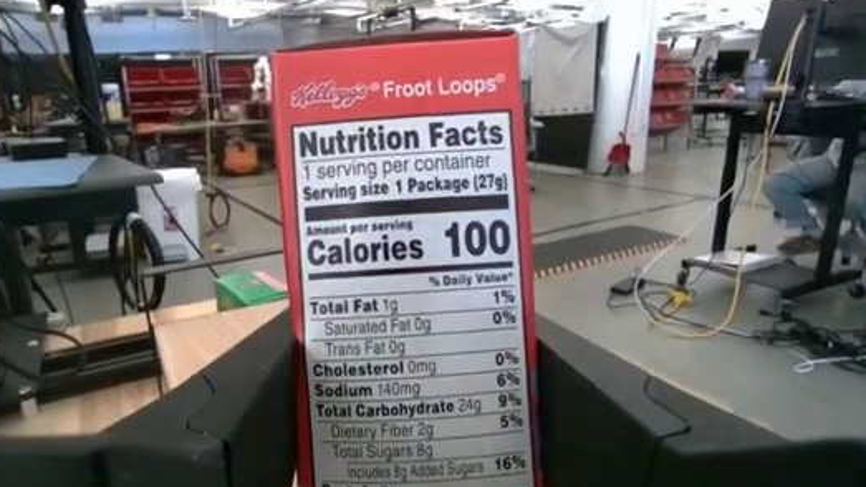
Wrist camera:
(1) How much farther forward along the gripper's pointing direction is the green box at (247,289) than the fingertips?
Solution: About 12in
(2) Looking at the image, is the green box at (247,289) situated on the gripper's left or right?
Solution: Left
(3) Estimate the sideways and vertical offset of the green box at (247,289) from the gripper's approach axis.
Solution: Left: 4in, down: 5in
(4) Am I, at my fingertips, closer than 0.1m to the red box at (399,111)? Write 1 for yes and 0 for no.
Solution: 1
